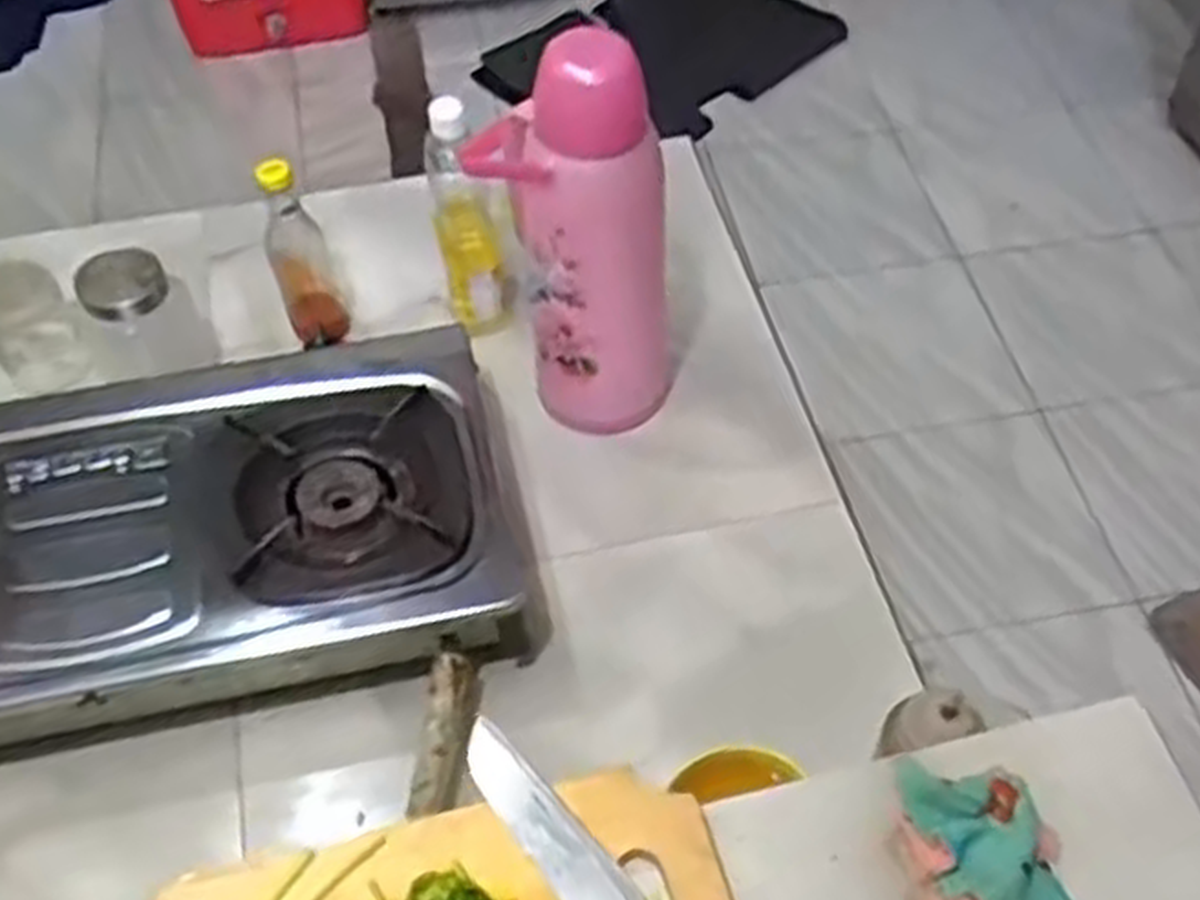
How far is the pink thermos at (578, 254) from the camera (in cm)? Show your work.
Opposite edges: (550, 40), (648, 420)
Physical size across the line of sight ≈ 35.9 cm
Apparent size = √((648 - 550)² + (420 - 40)²) = 392 px
Focal length ≈ 1180 px
Depth = focal length × physical size / apparent size = 1180 × 35.9 / 392 = 108.1 cm
